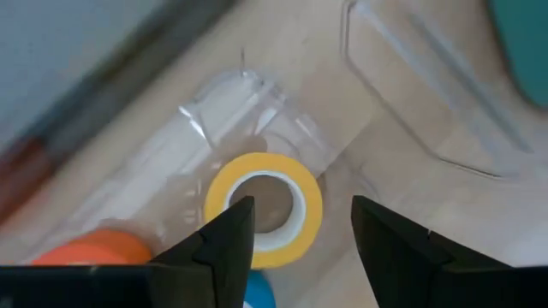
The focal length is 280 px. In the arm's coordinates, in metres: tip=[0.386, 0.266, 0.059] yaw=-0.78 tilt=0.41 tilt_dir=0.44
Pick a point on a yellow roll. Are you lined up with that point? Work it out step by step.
Yellow roll: at (263, 206)
Where the gripper would land: (278, 192)
Gap right in the picture ≈ -0.009 m
Gap up in the picture ≈ -0.008 m
Picture right, in the arm's axes = (cos(yaw), sin(yaw)) = (cos(-0.78), sin(-0.78)) = (0.711, -0.703)
Picture up, in the arm's axes = (-sin(yaw), cos(yaw)) = (0.703, 0.711)
Move = gap right * picture right + gap up * picture up = -0.009 * (0.711, -0.703) + (-0.008) * (0.703, 0.711) = (-0.012, 0.001) m
New position = tip + move = (0.386, 0.266) + (-0.012, 0.001) = (0.374, 0.267) m
Length of the move = sqrt((-0.012)^2 + 0.001^2) = 0.012 m
Lined up (within 0.02 m)? 0.012 < 0.02, so yes
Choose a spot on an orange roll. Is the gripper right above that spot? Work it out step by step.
Orange roll: at (90, 248)
Where the gripper would land: (278, 192)
Gap right in the picture ≈ -0.098 m
Gap up in the picture ≈ -0.025 m
Picture right, in the arm's axes = (cos(yaw), sin(yaw)) = (cos(-0.78), sin(-0.78)) = (0.711, -0.703)
Picture up, in the arm's axes = (-sin(yaw), cos(yaw)) = (0.703, 0.711)
Move = gap right * picture right + gap up * picture up = -0.098 * (0.711, -0.703) + (-0.025) * (0.703, 0.711) = (-0.087, 0.051) m
New position = tip + move = (0.386, 0.266) + (-0.087, 0.051) = (0.299, 0.317) m
Length of the move = sqrt((-0.087)^2 + 0.051^2) = 0.101 m
Lined up (within 0.02 m)? 0.101 >= 0.02, so no
